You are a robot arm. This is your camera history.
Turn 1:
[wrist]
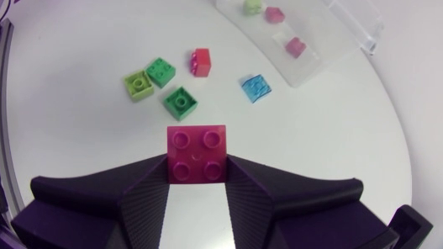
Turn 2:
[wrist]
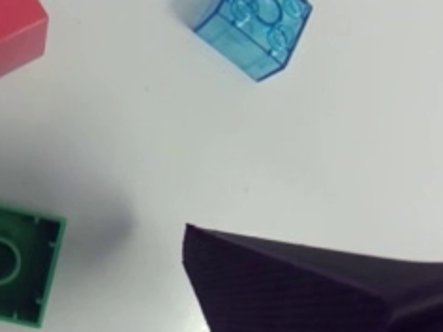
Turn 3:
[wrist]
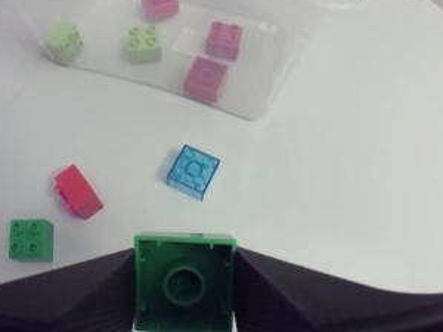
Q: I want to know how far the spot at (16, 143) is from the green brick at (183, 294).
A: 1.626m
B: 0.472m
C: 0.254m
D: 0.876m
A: C
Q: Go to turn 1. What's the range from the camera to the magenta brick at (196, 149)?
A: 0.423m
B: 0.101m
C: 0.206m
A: B
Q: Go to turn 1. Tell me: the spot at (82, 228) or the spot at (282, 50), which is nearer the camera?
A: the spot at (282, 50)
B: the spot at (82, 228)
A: B
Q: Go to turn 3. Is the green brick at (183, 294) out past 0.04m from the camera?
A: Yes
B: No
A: A
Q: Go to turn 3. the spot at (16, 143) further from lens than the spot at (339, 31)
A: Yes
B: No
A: B
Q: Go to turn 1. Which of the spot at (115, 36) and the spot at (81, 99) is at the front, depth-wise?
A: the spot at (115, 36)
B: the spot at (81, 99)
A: B
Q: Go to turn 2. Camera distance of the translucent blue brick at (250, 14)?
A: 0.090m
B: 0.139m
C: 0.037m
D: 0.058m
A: B
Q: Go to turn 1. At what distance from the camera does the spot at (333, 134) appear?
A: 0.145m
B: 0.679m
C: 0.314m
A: C
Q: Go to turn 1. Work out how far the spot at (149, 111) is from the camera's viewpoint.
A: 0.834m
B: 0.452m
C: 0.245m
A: C
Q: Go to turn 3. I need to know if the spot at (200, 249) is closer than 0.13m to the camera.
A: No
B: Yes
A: B
